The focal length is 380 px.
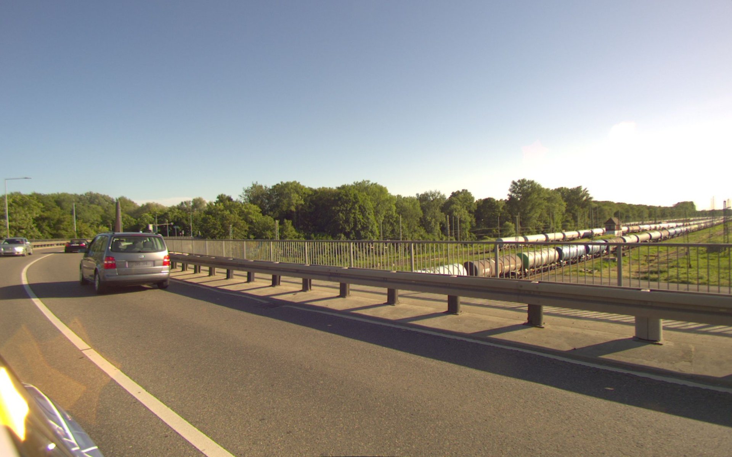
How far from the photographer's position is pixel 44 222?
67.7 metres

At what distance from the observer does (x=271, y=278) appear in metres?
11.5

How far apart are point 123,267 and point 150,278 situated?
62 cm

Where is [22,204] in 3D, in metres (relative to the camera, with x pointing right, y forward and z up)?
(-61.15, 68.83, 4.02)

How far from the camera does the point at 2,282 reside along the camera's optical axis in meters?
13.0

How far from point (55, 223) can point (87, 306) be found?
259 feet

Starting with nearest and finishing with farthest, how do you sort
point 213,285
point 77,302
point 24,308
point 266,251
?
point 24,308 < point 77,302 < point 213,285 < point 266,251

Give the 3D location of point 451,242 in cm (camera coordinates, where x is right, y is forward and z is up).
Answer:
(226, 938, -36)

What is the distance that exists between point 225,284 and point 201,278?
6.51ft

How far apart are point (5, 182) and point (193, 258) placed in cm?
5222

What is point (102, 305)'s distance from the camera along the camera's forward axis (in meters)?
8.37

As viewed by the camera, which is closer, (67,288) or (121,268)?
(121,268)

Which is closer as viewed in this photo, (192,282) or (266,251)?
(192,282)

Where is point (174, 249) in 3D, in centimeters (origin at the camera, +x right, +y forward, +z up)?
(-488, 998, -56)

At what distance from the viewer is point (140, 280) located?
8949mm

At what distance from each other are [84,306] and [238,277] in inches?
177

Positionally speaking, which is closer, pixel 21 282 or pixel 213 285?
pixel 213 285

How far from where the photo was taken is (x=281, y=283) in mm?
10173

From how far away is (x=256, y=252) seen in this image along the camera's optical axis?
53.1 feet

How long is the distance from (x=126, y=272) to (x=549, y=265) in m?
9.43

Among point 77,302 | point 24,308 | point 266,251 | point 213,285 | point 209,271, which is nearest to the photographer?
point 24,308

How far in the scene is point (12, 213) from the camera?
64246mm

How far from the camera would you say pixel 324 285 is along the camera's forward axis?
9.72 meters
